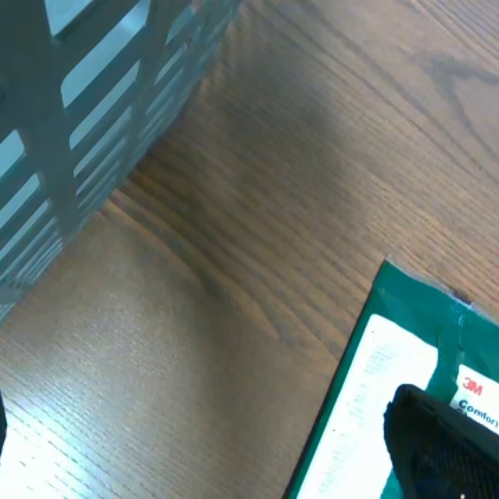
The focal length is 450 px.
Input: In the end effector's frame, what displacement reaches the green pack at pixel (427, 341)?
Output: Right 161mm / down 118mm / forward 176mm
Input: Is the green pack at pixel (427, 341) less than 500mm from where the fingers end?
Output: Yep
